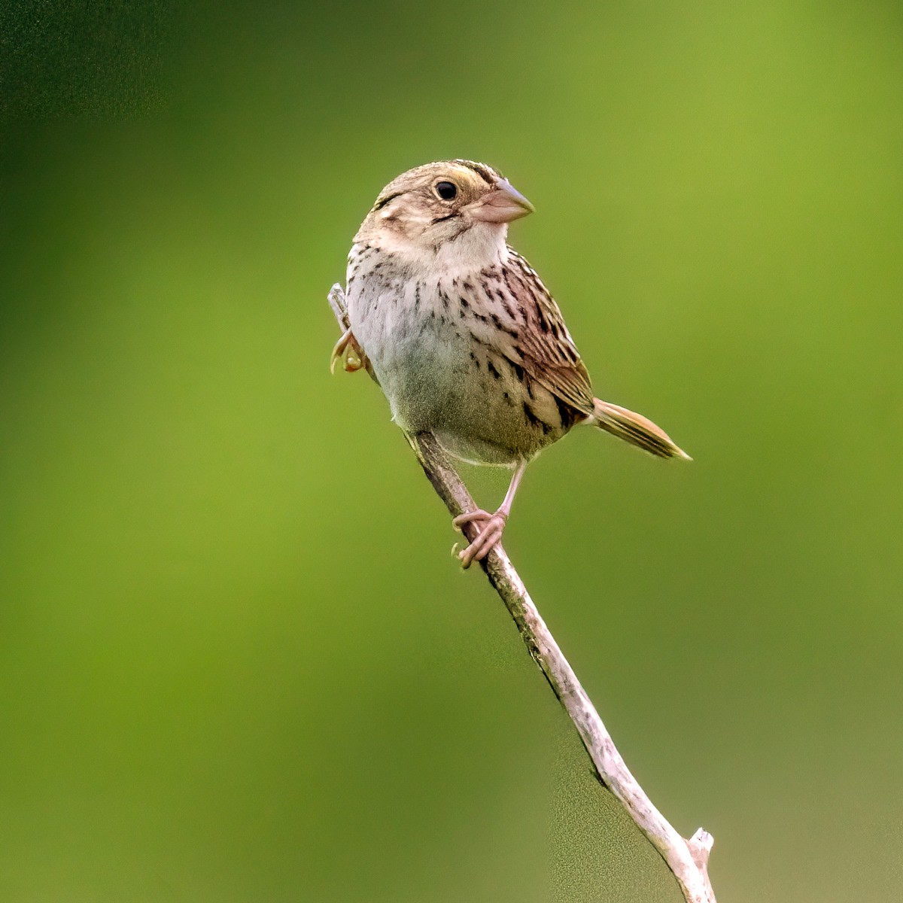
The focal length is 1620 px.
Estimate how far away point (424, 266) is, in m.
0.378
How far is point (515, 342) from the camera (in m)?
0.391
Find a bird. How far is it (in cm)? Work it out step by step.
Location: (468, 332)
Edges: (392, 180), (533, 455)
Span in pixels = sqrt((533 - 392)^2 + (455 - 180)^2) = 309 px
Real span: about 7.3 cm
Distance from the camera = focal length * real span / span in pixels = 1620 * 7.3 / 309 = 38.3 cm
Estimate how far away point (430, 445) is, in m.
0.393
